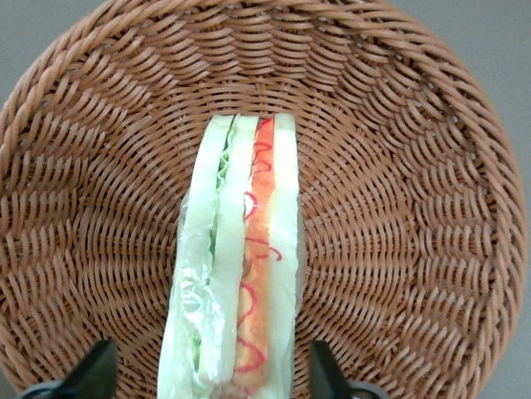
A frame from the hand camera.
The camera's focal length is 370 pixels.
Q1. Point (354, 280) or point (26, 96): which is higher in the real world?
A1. point (26, 96)

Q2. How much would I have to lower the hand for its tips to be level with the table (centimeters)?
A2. about 9.2 centimetres

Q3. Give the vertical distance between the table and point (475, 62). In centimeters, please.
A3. about 0.0 centimetres

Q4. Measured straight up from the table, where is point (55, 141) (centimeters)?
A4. about 3.8 centimetres

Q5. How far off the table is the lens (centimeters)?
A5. about 24.5 centimetres

